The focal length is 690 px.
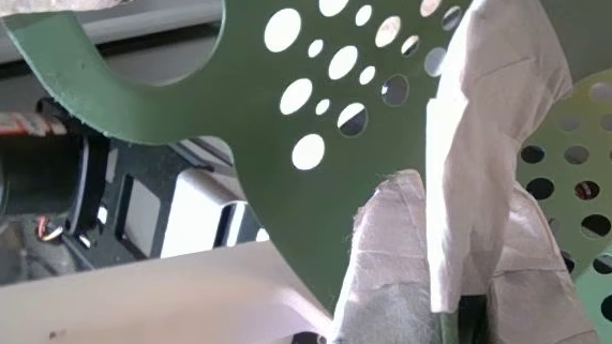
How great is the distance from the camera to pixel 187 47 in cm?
113.6

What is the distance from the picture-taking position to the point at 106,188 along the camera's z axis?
2.089 ft

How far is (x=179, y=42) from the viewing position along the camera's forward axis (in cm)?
112.2

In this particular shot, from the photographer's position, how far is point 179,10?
1091 millimetres
